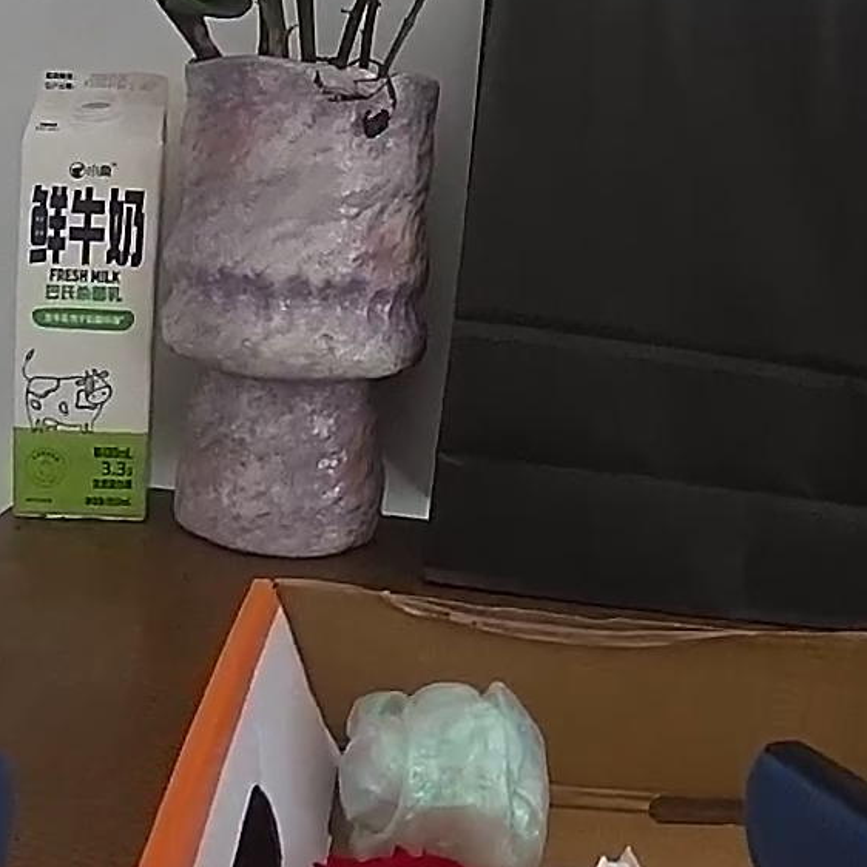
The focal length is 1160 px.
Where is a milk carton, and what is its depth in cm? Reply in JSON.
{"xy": [94, 142], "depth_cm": 54.5}
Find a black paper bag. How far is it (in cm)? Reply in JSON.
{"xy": [738, 156], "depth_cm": 50.3}
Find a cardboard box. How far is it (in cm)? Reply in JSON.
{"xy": [651, 713], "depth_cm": 35.8}
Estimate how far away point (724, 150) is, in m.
0.50
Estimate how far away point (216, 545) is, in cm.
57.9
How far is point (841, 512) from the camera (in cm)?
52.6
